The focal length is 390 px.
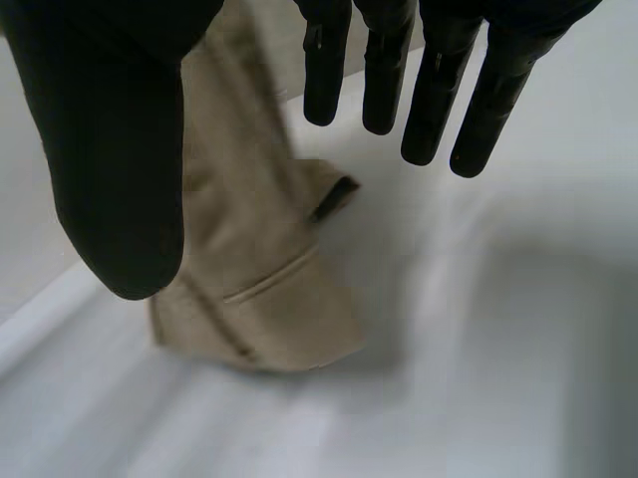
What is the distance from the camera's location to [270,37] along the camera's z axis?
0.851 metres

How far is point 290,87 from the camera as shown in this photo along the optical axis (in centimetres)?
90.8

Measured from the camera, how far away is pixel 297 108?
30.74 inches

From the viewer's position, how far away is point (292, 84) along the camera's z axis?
0.901 metres

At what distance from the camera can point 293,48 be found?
0.840 m

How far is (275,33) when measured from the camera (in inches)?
32.99
